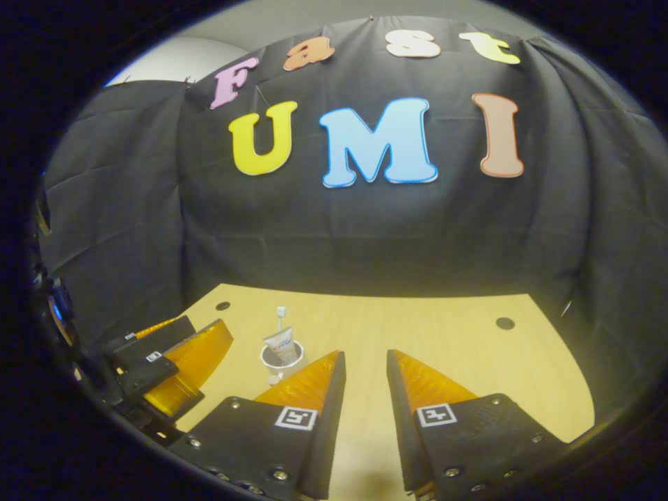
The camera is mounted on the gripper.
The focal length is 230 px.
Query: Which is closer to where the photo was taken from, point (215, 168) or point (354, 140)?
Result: point (354, 140)
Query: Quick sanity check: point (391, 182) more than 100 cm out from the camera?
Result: nope
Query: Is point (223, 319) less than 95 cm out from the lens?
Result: yep
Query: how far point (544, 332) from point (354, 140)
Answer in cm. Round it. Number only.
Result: 81
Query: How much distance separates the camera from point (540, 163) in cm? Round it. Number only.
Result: 40
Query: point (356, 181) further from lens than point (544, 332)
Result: yep
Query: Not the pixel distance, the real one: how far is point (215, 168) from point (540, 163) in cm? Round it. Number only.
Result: 122
